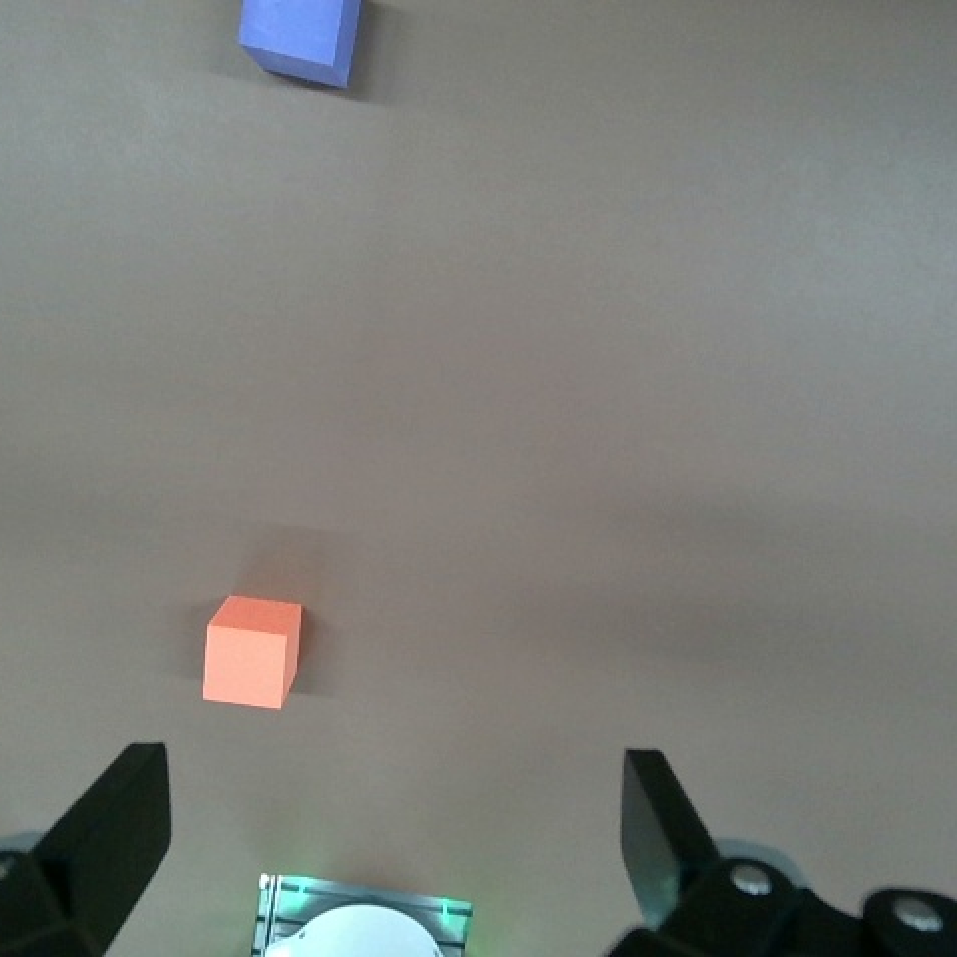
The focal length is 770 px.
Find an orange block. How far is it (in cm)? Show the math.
Location: (252, 638)
Edges: (245, 702), (258, 599)
Size in the image = √((258 - 245)² + (702 - 599)²) = 104 px
Actual size ≈ 8.1 cm
Depth = focal length × actual size / size in the image = 770 × 8.1 / 104 = 60.0 cm
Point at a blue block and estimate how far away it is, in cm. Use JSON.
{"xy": [296, 38], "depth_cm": 47.5}
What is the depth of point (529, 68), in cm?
53.2
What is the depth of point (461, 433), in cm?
59.8
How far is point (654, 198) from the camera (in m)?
0.555
